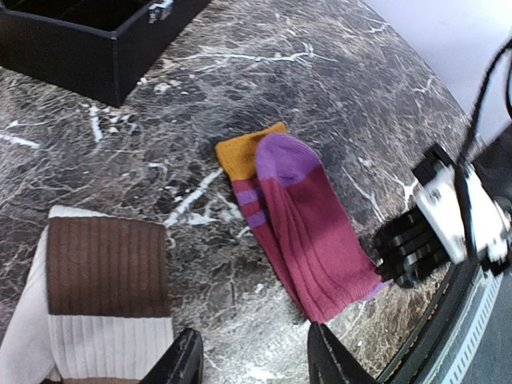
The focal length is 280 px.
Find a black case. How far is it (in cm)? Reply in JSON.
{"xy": [91, 48], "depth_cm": 15.5}
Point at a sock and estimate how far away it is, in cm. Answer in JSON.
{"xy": [330, 268], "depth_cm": 20.5}
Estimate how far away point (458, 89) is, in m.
0.487
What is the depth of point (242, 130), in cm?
24.4
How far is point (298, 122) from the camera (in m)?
0.270
